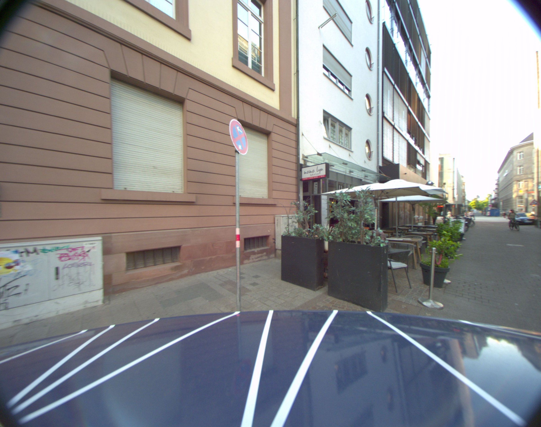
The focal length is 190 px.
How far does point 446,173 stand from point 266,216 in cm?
6766

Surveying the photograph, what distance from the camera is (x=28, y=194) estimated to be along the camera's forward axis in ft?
9.16

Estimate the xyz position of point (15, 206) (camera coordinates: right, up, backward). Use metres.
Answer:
(-3.65, 0.13, -2.71)

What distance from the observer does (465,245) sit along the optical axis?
9.45 metres

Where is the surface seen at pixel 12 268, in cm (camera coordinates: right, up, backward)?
(-338, -69, -248)

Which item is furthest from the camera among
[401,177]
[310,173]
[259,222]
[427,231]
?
[401,177]

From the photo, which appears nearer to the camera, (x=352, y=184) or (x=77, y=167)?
(x=77, y=167)

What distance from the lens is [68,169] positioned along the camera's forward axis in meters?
3.07

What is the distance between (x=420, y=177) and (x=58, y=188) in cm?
2825

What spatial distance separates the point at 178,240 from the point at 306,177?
15.4 feet

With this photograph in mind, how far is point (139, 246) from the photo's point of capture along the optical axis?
3684 mm

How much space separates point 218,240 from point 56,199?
288 cm

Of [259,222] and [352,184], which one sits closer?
[259,222]

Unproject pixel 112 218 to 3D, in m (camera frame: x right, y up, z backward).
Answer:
(-2.87, -0.05, -3.43)

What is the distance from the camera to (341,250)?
10.5 ft

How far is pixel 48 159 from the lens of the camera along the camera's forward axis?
9.55 ft

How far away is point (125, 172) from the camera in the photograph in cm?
374

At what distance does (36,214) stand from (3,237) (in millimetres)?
438

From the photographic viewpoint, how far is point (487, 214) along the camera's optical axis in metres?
55.3

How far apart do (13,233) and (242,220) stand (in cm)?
389

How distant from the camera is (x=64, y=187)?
3.03m

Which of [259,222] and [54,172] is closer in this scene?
[54,172]

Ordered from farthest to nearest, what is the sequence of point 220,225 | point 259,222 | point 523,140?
point 523,140, point 259,222, point 220,225
